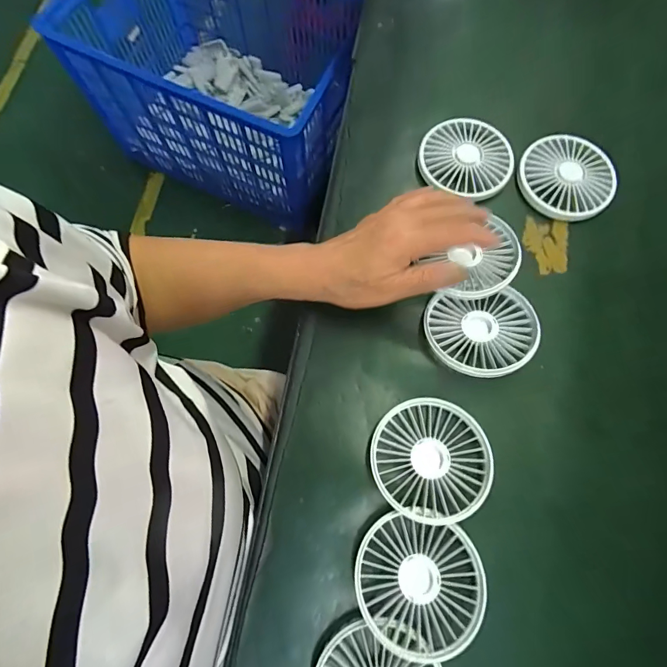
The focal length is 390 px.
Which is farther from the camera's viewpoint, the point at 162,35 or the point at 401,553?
the point at 162,35

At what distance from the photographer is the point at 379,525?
0.936 feet

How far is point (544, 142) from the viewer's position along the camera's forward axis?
37.6cm

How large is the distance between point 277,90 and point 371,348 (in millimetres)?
1119

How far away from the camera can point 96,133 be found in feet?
4.004

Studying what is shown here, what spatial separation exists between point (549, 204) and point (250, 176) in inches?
33.71

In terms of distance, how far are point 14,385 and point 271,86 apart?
4.091 ft

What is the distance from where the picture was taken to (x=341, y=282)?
0.956 ft

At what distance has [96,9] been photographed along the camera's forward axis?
960 millimetres

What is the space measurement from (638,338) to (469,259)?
0.559 feet

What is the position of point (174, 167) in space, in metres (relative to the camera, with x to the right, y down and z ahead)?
(-0.472, -0.491, 1.157)

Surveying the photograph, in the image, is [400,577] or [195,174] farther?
[195,174]

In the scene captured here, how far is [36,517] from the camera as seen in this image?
15.0cm

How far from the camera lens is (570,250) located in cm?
35.8

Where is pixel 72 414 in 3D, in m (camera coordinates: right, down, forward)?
(-0.117, 0.036, 0.174)

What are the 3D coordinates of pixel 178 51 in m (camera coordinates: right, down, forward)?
(-0.475, -0.863, 1.194)

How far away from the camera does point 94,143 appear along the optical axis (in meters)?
1.229

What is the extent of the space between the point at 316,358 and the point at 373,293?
81 mm

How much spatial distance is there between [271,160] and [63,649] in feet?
3.080

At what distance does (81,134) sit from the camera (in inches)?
48.70

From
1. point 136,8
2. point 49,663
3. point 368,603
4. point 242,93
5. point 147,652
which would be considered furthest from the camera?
point 242,93

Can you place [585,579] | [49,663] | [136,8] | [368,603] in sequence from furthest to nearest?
[136,8] > [585,579] > [368,603] > [49,663]

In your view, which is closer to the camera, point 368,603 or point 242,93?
point 368,603
